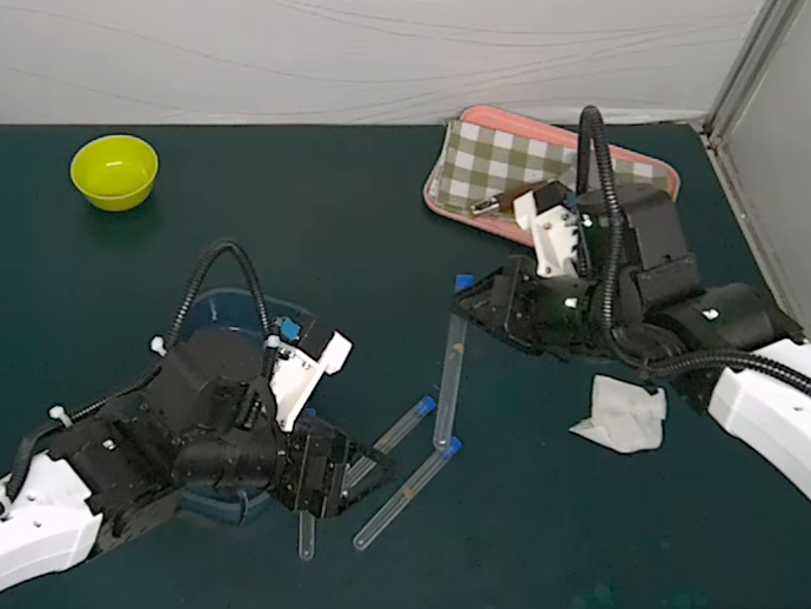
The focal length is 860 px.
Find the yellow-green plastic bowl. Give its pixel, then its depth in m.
(112, 172), 1.146 m
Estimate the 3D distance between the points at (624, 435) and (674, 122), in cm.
54.7
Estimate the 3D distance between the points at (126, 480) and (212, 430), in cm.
7.3
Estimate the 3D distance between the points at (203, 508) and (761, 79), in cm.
93.5
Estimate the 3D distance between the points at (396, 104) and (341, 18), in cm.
15.2
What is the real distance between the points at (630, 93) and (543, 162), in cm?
18.0
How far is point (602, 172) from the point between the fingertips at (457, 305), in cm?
23.3
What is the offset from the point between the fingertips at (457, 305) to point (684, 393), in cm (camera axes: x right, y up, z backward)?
10.4, -3.3, 22.8
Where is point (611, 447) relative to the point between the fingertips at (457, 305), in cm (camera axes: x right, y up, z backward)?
19.1, -16.7, -12.3
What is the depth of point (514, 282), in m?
0.696
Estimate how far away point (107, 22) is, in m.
1.140
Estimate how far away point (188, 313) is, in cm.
61.2
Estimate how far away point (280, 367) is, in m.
0.699
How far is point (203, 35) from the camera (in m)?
1.153
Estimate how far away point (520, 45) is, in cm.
117.6
